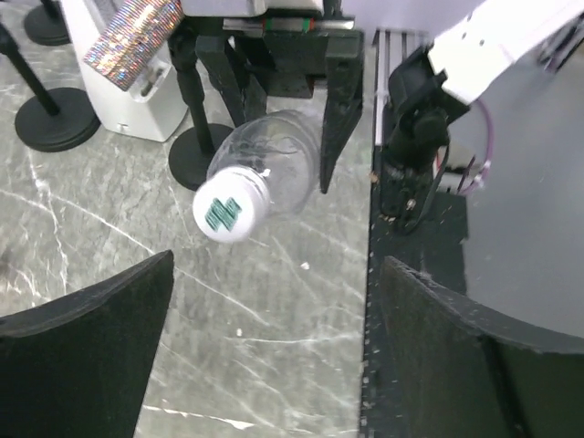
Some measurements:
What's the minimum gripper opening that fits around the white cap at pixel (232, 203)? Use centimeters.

3.7

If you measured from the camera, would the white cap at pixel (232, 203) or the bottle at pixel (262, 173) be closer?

white cap

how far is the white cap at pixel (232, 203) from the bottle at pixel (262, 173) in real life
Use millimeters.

35

